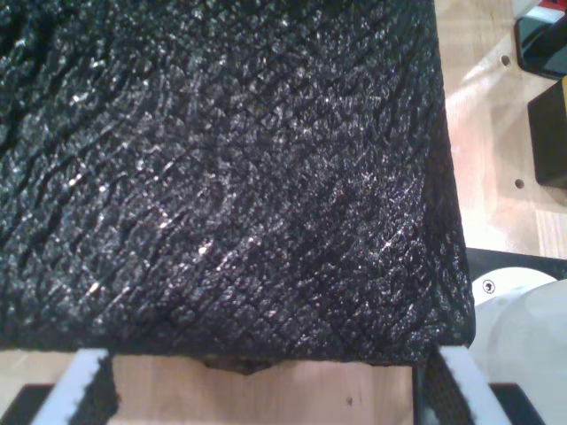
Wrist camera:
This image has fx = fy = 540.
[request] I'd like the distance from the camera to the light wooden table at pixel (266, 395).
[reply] I'd say 29.8 centimetres.
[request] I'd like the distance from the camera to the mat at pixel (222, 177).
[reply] I'd say 22.3 centimetres.
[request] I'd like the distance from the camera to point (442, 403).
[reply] I'd say 11.5 centimetres.
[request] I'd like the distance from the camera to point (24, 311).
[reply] I'd say 19.5 centimetres.
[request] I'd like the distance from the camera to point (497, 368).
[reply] I'd say 29.6 centimetres.
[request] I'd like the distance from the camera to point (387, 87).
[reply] I'd say 26.6 centimetres.
